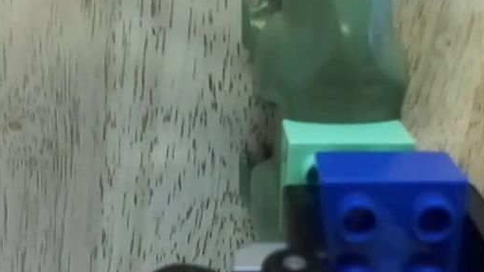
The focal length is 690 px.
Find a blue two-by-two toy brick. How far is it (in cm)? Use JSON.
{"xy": [393, 194], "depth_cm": 14.8}
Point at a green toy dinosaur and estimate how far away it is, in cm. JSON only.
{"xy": [322, 43], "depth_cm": 18.3}
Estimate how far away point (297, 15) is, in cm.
18.7
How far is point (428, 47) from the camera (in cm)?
23.9
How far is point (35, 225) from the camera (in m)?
0.245
